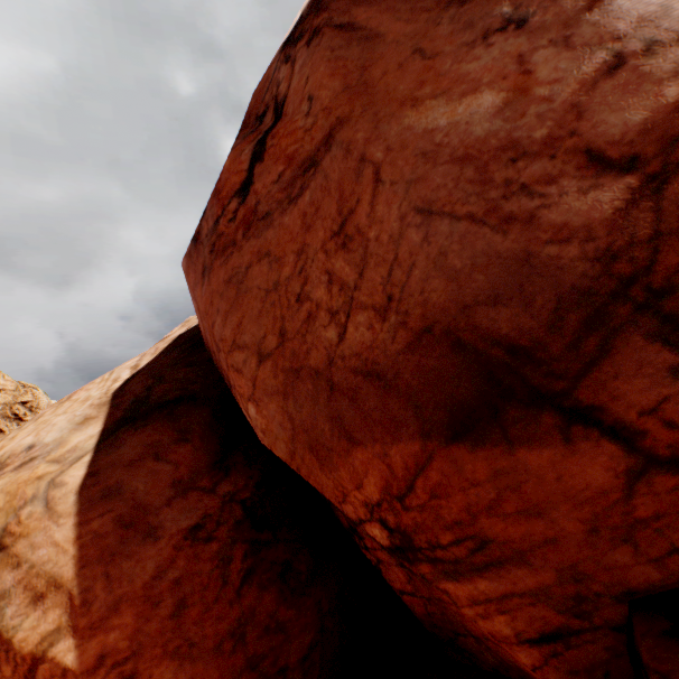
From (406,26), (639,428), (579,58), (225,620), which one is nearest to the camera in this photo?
(639,428)

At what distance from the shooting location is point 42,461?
7107 mm

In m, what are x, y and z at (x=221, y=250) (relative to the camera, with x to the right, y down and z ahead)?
(-2.28, -1.72, 6.98)

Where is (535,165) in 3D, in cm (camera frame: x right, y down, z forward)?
(190, -169, 350)

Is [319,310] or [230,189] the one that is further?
[230,189]

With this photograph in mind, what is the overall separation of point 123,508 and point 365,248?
20.8 feet

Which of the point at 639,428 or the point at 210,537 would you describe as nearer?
the point at 639,428

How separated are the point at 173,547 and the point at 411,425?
5100 millimetres

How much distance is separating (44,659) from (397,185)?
9.27 metres

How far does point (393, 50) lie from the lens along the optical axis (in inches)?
197

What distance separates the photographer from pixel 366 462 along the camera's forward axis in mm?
4881

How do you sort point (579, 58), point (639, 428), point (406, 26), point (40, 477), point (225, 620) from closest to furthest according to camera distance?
point (639, 428) → point (579, 58) → point (406, 26) → point (225, 620) → point (40, 477)

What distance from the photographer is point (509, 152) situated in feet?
12.0

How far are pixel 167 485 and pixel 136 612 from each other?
204 centimetres

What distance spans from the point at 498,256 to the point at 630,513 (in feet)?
9.67

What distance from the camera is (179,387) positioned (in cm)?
815

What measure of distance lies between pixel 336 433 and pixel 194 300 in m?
5.16

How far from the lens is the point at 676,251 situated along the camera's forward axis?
287 cm

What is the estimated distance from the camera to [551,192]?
11.0 ft

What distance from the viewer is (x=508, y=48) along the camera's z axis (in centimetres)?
396

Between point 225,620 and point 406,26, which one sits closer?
point 406,26

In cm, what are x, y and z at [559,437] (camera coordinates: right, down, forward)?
(218, 97, 351)

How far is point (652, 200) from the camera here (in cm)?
297
